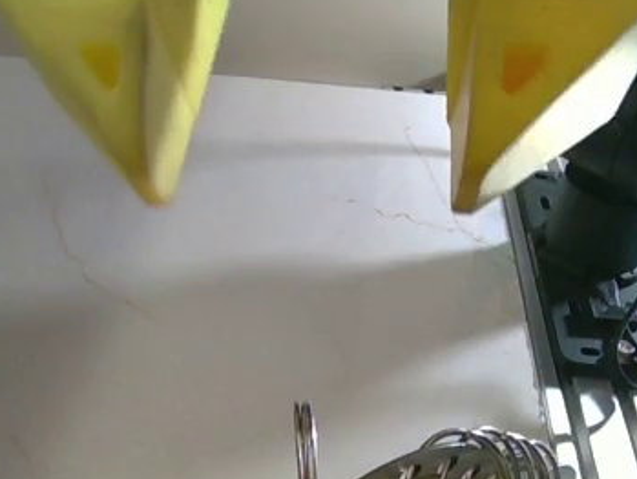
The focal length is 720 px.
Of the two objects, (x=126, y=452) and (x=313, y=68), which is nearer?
(x=126, y=452)

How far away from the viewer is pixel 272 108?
0.617 meters

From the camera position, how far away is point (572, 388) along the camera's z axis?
38.9cm

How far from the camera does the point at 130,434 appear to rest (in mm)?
346

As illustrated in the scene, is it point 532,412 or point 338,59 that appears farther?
point 338,59

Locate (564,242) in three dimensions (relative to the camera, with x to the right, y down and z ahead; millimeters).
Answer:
(151, 2, 443)

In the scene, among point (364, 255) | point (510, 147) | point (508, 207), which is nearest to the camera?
point (510, 147)

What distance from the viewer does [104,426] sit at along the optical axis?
0.348 meters

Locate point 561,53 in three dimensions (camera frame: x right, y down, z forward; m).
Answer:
(0.028, -0.021, 0.083)

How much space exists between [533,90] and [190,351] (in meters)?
0.332

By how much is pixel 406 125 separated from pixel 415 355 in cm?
26.3

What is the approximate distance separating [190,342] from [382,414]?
0.113 m

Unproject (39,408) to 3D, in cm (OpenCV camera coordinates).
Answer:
(-14.1, 8.5, 35.4)

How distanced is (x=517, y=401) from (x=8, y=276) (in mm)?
305

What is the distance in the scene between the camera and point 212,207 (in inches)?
19.64

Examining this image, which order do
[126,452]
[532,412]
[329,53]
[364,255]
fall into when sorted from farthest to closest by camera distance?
[329,53], [364,255], [532,412], [126,452]

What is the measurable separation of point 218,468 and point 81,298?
14.6cm

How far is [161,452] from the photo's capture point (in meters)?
0.338

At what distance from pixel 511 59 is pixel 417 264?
383 mm

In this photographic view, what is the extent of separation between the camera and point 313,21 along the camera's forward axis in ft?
2.340

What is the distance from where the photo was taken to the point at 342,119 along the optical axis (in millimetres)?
607

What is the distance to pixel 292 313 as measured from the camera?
0.420 metres
